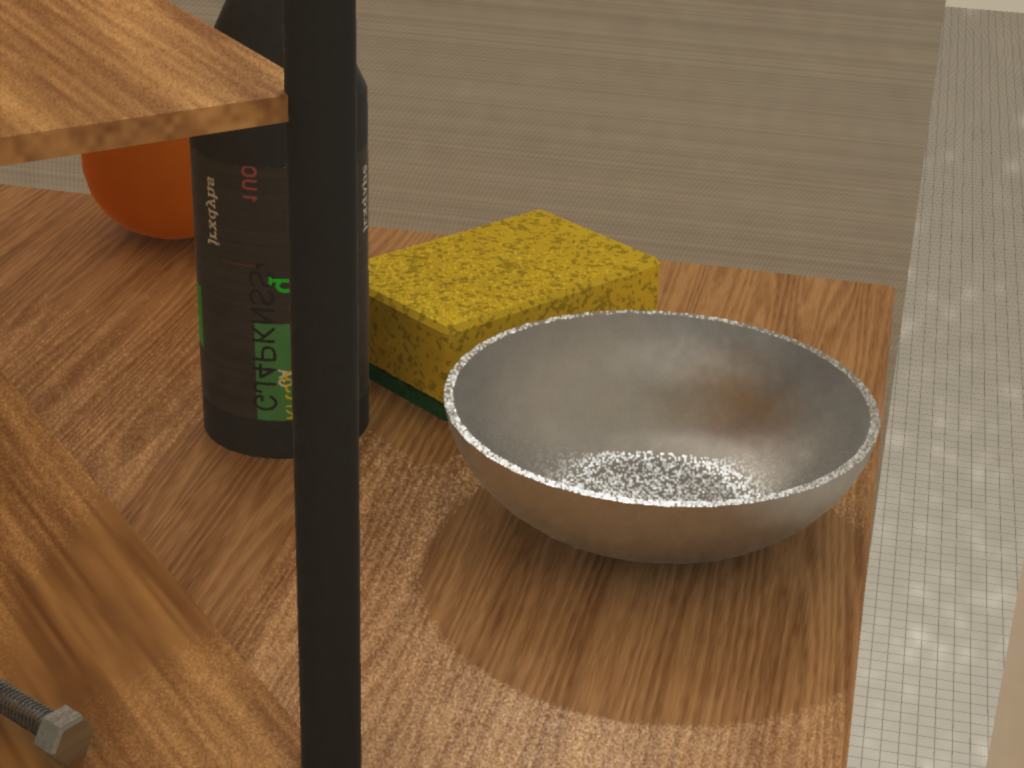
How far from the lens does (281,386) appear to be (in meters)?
0.617

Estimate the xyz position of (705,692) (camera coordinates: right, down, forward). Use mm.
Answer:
(55, 87, 514)

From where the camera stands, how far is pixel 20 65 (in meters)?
0.401

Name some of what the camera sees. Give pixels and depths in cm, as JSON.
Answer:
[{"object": "sponge", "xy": [490, 294], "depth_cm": 67.1}]

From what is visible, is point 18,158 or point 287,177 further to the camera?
point 287,177

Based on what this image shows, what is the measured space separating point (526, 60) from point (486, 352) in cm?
52.9

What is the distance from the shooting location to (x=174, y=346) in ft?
2.326

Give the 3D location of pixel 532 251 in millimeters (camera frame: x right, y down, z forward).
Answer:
(8, -52, 710)

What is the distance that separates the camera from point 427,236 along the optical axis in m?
0.822

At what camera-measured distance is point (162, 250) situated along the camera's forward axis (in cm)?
79.7

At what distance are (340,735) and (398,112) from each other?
73.8 centimetres

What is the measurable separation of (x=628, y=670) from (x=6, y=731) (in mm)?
173

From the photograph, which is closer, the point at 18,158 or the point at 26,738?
the point at 18,158

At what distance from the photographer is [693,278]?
2.582 ft

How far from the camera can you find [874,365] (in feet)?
2.340

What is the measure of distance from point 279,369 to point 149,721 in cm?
16.2

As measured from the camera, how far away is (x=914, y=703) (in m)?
2.067
